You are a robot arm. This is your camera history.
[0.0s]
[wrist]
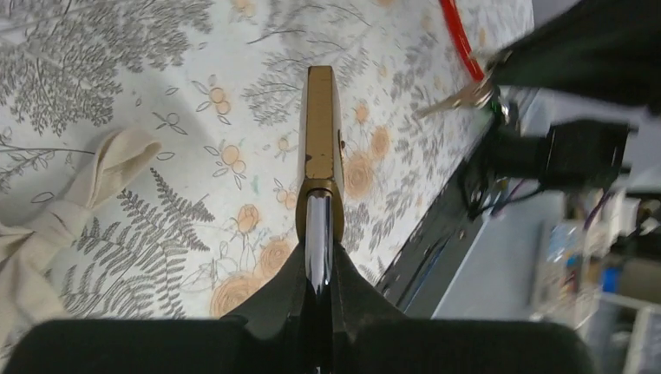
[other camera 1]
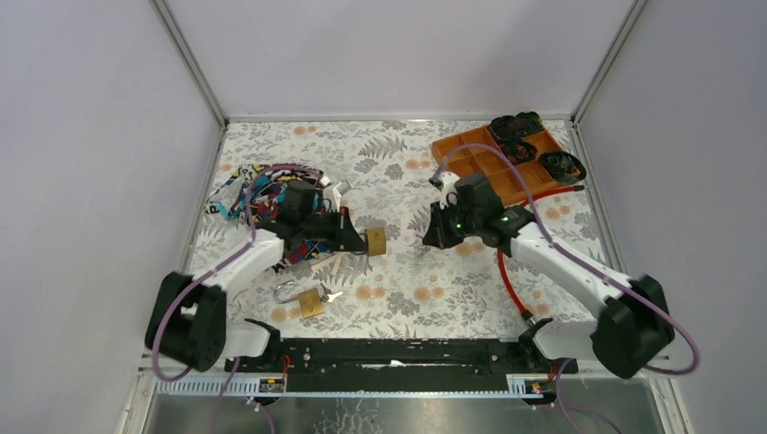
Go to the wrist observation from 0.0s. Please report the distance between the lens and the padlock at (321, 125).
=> 12.1 cm
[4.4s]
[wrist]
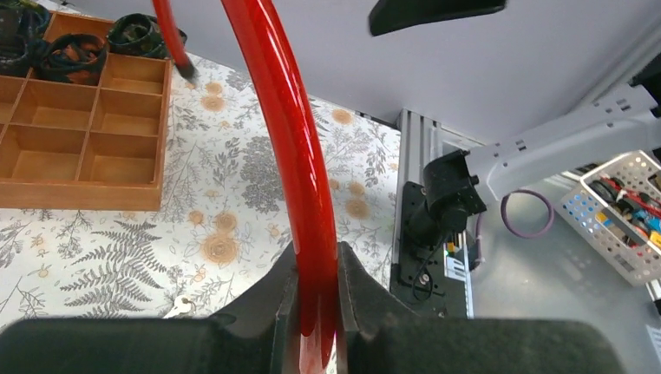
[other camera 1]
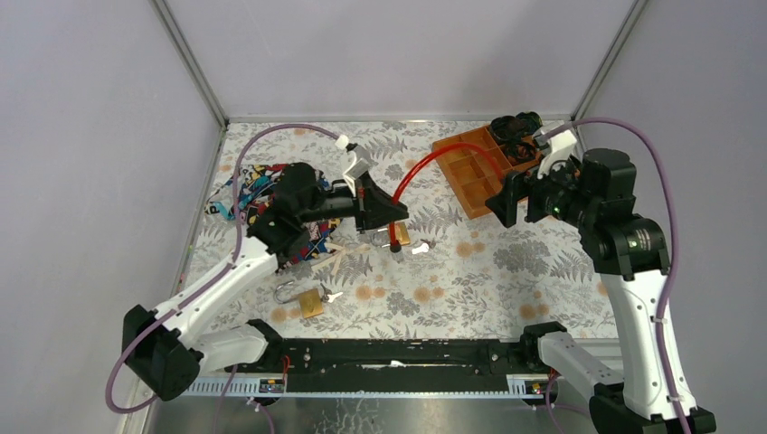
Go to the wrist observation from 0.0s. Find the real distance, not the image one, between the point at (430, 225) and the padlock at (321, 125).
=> 34.0 cm
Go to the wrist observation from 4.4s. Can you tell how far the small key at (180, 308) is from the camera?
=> 41.2 cm
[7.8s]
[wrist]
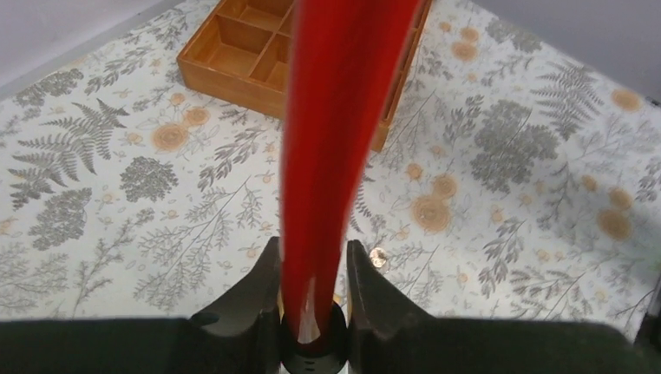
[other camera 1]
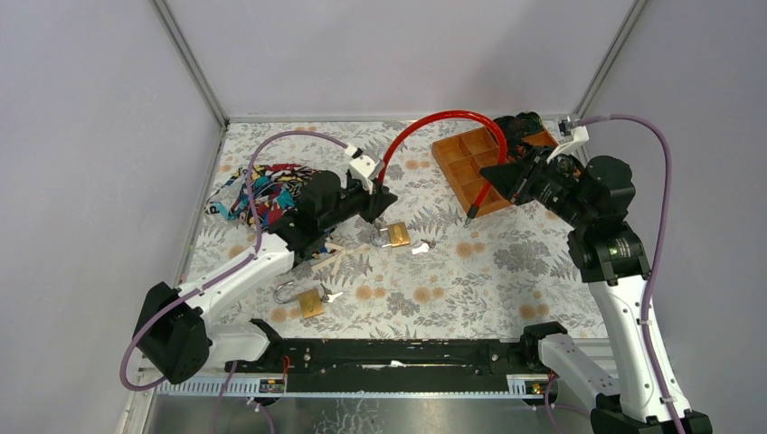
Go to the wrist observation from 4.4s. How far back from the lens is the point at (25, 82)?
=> 48.1 cm
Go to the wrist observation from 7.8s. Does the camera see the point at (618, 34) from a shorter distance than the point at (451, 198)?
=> No
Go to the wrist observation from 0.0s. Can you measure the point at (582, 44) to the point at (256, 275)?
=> 22.8 cm
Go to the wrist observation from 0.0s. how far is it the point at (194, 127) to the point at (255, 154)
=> 4.5 cm
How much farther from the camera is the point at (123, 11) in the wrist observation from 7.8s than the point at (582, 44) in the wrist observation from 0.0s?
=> 34.6 cm
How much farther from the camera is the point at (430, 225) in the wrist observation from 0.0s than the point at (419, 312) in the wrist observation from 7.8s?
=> 35.0 cm
